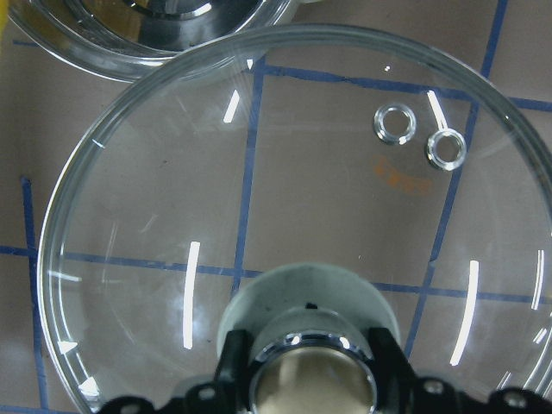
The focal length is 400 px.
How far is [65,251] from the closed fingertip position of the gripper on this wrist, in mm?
119

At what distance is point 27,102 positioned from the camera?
1.380 feet

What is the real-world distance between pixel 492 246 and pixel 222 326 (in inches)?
16.63

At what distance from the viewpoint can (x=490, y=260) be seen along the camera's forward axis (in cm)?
48.1

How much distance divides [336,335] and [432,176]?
370 millimetres

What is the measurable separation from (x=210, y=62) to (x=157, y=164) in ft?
0.723

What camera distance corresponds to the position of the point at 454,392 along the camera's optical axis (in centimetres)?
10.8

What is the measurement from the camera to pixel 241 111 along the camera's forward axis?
15.64 inches

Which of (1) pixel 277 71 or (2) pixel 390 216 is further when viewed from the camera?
(2) pixel 390 216

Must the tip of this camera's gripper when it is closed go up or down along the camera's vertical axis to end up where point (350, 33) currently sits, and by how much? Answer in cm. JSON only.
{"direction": "up", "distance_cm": 13.3}

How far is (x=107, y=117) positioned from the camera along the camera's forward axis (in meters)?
0.179

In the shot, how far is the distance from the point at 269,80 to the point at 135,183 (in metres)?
0.170

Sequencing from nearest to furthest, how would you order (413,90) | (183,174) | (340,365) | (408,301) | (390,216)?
(340,365) < (183,174) < (413,90) < (390,216) < (408,301)

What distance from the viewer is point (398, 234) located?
0.477 m

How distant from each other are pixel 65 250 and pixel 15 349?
1.438 feet

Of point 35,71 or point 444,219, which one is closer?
point 35,71

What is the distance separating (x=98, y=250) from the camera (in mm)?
395

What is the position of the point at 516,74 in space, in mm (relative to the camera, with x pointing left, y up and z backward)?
(-253, 141, -424)

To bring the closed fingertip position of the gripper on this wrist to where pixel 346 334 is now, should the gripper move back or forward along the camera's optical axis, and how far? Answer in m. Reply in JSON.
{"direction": "back", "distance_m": 0.029}

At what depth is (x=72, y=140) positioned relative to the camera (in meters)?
0.435

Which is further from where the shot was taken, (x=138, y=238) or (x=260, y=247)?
(x=260, y=247)

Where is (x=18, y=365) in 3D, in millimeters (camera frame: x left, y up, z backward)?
(339, -207, -521)

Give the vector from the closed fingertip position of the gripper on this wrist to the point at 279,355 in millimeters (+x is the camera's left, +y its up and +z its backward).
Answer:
(11, 11, 34)

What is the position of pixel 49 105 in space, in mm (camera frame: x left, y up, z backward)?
(241, 107, -422)

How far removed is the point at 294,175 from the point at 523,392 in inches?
14.17

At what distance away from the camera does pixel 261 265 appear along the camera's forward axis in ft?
1.592

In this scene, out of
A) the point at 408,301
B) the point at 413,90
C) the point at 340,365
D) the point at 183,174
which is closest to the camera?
the point at 340,365
